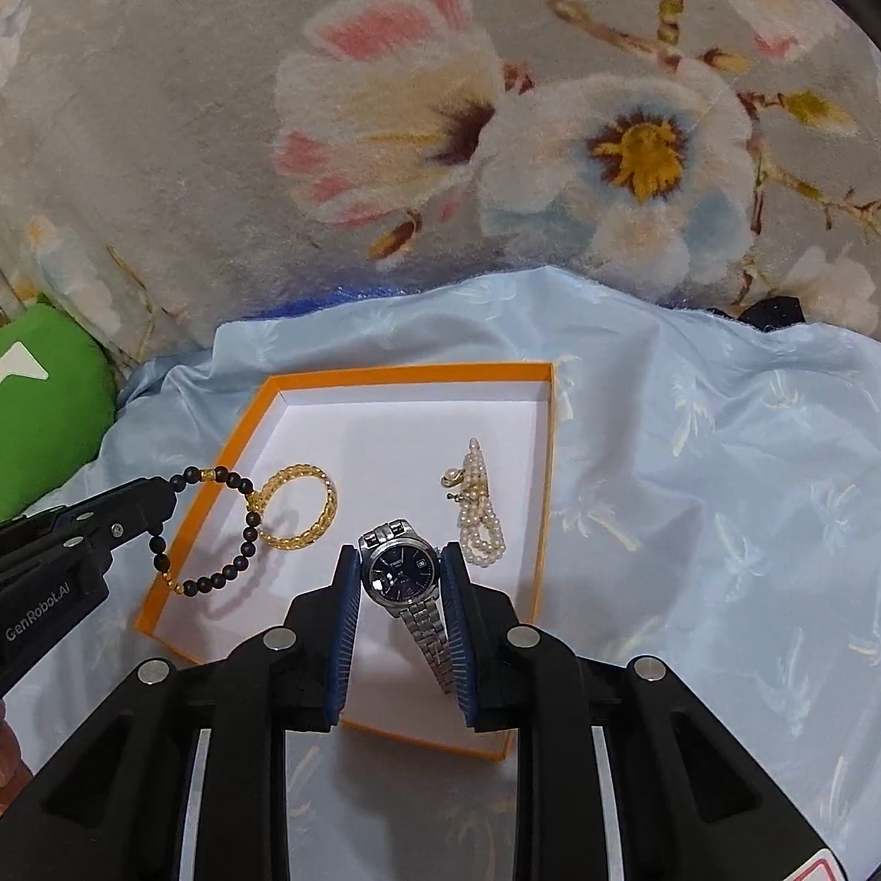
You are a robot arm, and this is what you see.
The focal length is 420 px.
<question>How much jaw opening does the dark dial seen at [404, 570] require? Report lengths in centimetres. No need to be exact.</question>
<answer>roughly 2 cm</answer>
